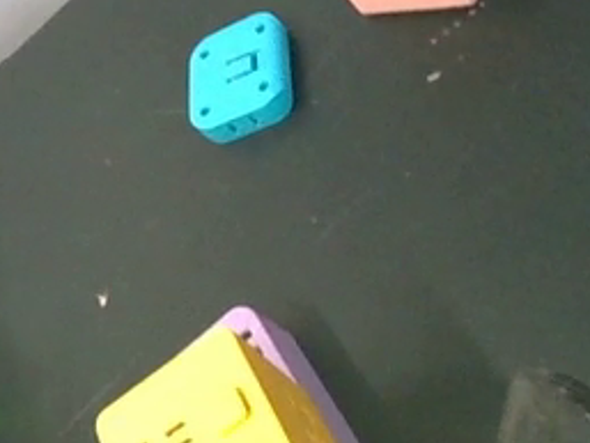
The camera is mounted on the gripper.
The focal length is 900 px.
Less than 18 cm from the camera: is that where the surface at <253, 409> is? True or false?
False

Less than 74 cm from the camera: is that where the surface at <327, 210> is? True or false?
True

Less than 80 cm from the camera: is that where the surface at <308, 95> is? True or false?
True

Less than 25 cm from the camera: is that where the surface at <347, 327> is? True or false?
False

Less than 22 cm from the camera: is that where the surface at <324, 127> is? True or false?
False

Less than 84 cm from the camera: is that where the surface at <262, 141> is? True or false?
True

